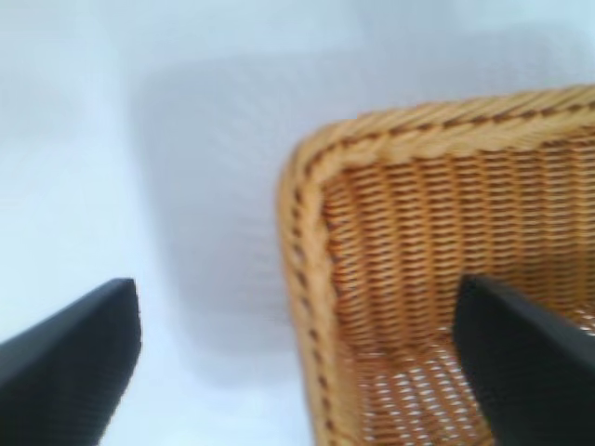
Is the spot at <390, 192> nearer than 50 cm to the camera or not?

Yes

